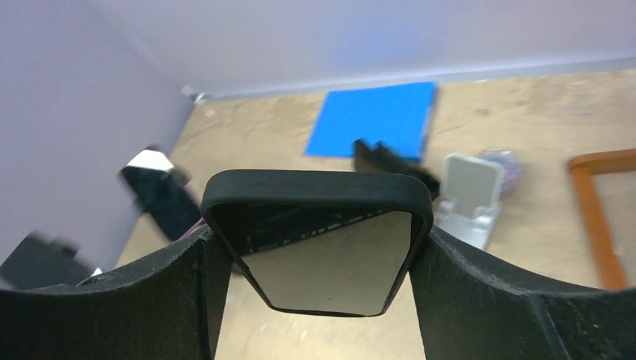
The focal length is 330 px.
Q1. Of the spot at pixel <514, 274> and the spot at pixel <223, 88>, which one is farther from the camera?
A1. spot at pixel <223, 88>

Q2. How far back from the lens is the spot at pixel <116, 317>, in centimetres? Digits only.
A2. 6.0

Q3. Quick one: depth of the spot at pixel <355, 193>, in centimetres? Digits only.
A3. 9.4

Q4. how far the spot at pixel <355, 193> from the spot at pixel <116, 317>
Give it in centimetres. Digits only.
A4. 6.3

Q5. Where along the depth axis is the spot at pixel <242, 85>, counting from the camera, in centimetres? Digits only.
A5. 80.2

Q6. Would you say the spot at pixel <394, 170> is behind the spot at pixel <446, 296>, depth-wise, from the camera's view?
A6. Yep

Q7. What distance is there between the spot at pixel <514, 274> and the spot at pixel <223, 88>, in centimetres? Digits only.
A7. 85.9

